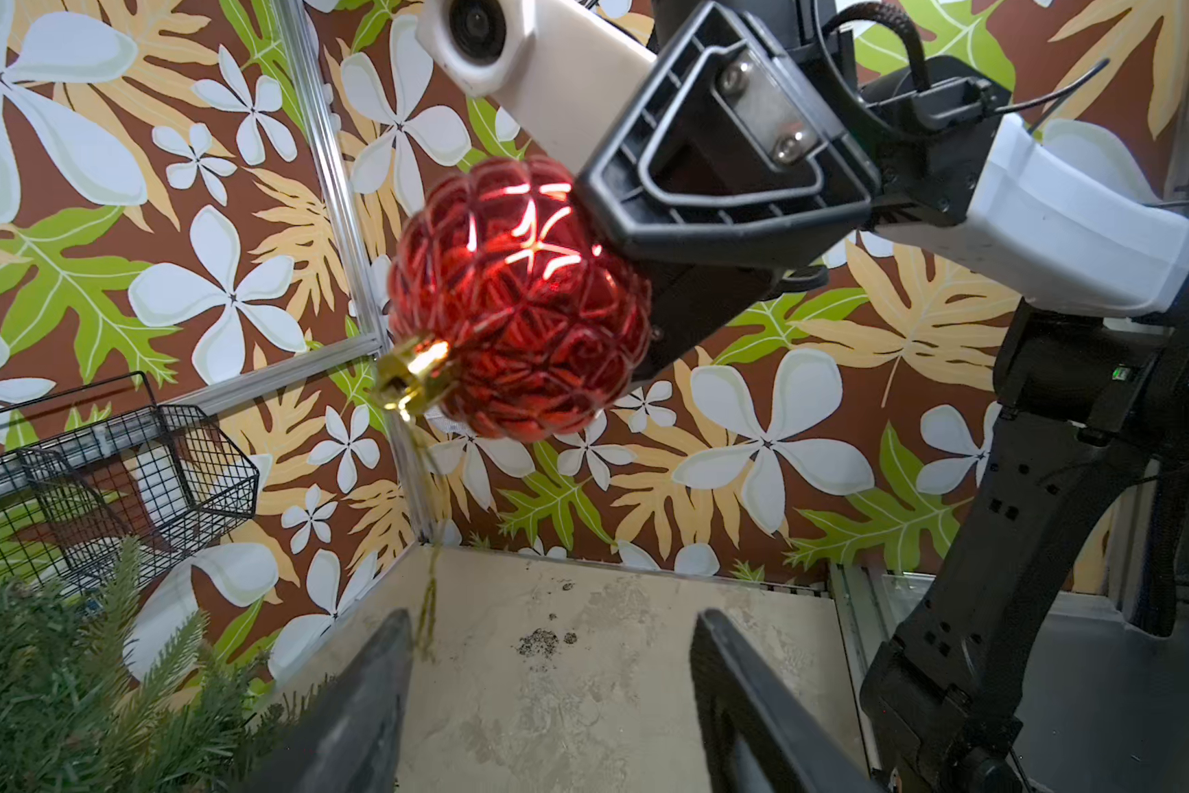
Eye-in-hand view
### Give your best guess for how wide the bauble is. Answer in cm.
3.4 cm.

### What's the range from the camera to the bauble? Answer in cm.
7.6 cm.

